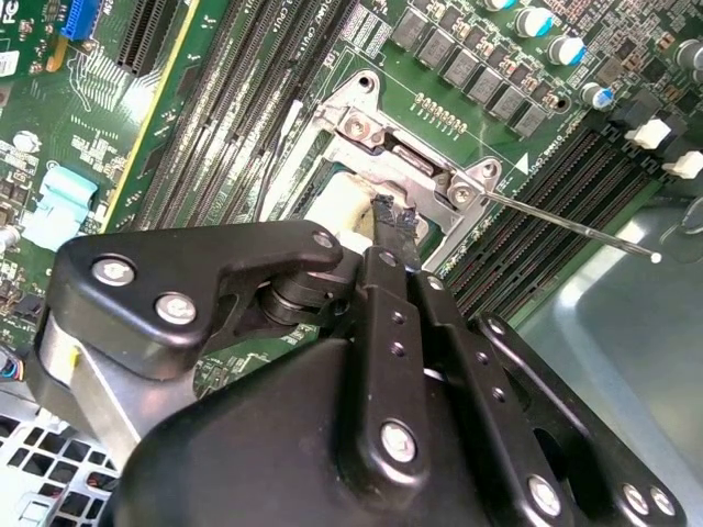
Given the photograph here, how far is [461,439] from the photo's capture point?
79mm

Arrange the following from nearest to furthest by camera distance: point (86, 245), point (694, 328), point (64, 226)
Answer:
point (86, 245)
point (694, 328)
point (64, 226)

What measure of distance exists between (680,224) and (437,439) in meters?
0.144

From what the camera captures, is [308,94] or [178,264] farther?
[308,94]

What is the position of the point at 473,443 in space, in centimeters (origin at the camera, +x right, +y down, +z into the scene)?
(2.2, 3.2, 7.6)

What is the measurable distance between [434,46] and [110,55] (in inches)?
4.17

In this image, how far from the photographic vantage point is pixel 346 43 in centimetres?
14.1

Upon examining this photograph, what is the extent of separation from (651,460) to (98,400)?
0.149m

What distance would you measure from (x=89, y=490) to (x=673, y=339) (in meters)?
0.283

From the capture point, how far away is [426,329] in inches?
4.23

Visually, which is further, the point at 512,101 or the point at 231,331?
the point at 512,101

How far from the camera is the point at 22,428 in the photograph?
240 millimetres

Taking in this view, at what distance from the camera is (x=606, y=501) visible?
0.258ft

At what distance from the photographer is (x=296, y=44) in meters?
0.140

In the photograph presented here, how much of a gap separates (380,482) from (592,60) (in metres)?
0.151

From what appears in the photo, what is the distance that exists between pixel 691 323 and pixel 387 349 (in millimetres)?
119

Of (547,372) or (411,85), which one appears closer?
(547,372)

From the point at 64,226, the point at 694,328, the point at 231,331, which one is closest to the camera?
the point at 231,331

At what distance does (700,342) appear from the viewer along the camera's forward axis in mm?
135

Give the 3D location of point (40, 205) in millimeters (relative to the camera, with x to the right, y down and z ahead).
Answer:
(-117, -21, 162)

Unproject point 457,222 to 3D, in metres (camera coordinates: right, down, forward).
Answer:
(0.041, -0.015, 0.168)

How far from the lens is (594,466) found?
8.5 cm

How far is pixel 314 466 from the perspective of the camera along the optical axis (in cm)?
6.1
